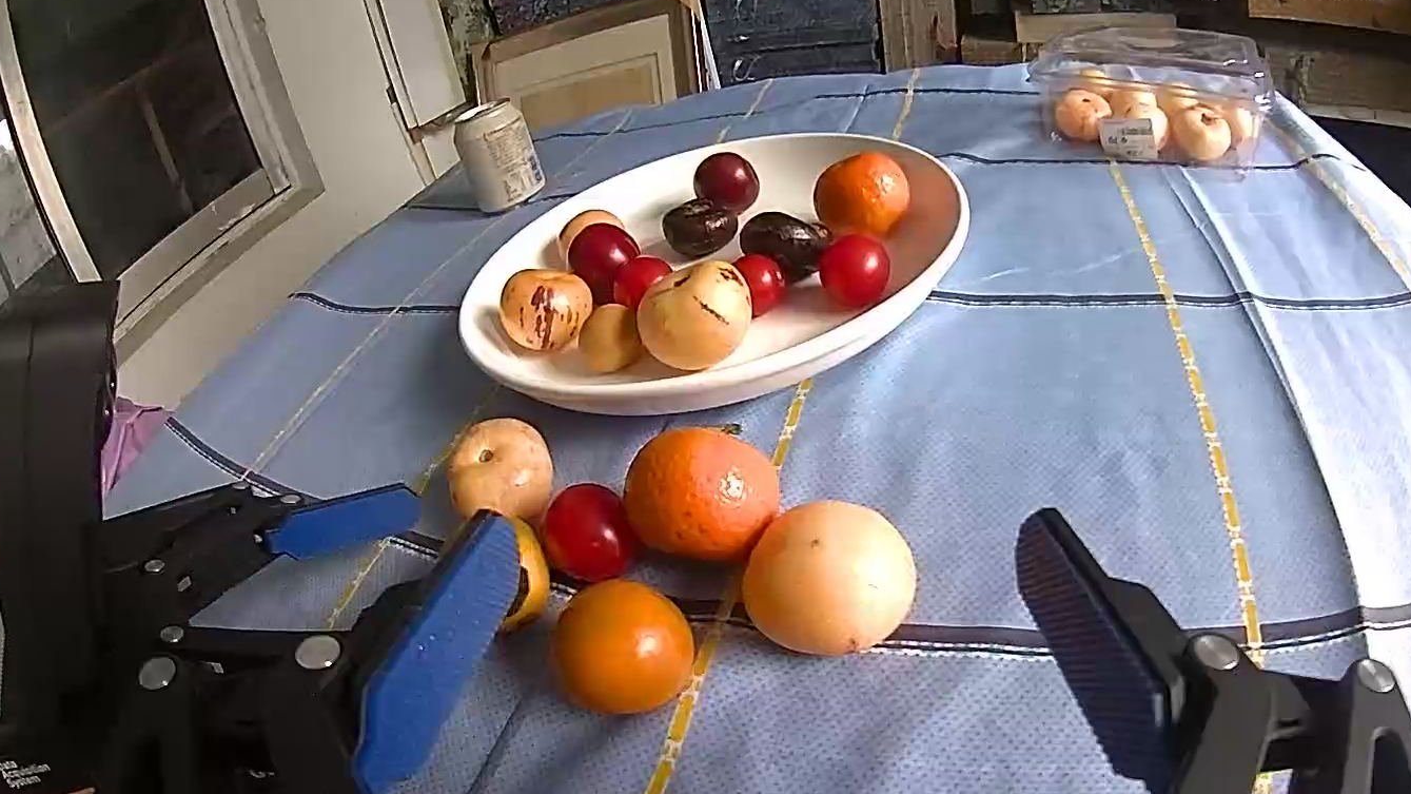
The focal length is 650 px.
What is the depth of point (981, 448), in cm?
21.5
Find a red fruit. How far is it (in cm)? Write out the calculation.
Pixel: (855, 268)
Edge pixels: (819, 270), (889, 270)
Span in pixels = 889 - 819 = 70 px
True span ≈ 3.0 cm
Distance from the camera = focal length * true span / span in pixels = 650 * 3.0 / 70 = 27.9 cm
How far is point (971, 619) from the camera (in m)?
0.164
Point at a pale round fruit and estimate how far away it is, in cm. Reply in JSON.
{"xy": [830, 572], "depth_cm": 15.7}
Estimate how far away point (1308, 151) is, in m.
0.326
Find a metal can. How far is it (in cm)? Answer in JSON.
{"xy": [491, 134], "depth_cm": 48.3}
